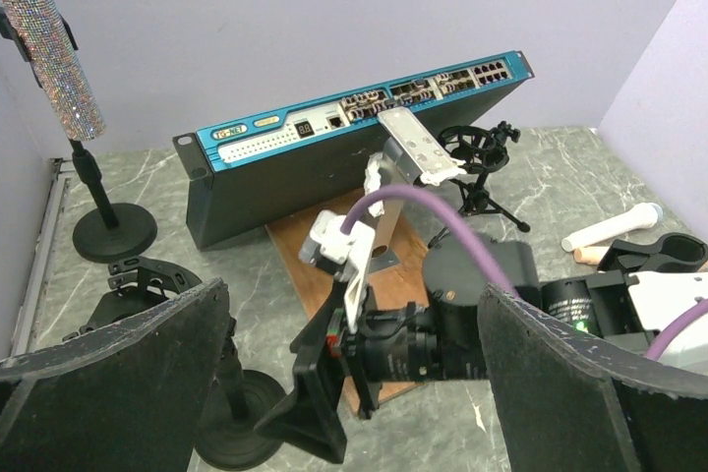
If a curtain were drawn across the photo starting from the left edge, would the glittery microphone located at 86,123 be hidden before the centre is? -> yes
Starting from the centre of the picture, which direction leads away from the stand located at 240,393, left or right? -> right
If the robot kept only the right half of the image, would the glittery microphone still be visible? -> no
